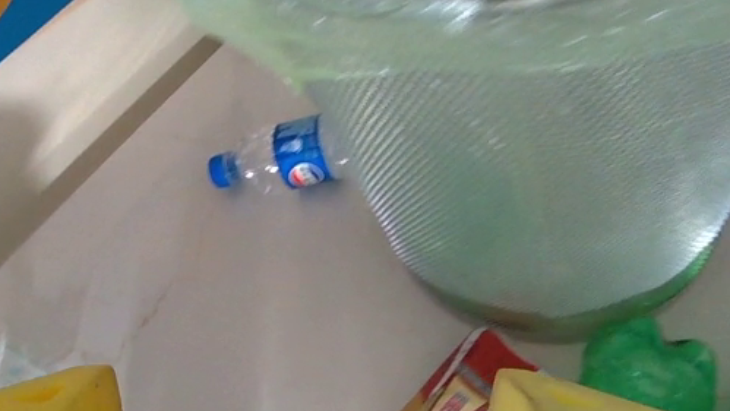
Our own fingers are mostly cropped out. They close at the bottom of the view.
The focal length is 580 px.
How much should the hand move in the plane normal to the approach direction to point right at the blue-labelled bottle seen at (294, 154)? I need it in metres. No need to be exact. Shift 0.01 m to the left and 0.11 m down.
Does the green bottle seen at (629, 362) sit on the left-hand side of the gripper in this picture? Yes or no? No.
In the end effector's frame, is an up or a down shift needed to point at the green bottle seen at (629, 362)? In the gripper frame, pointing straight at the green bottle seen at (629, 362) requires the gripper to move down.
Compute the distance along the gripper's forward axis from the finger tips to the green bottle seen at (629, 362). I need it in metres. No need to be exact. Estimated 0.15 m.
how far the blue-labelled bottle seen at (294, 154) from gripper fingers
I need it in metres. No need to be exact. approx 0.37 m
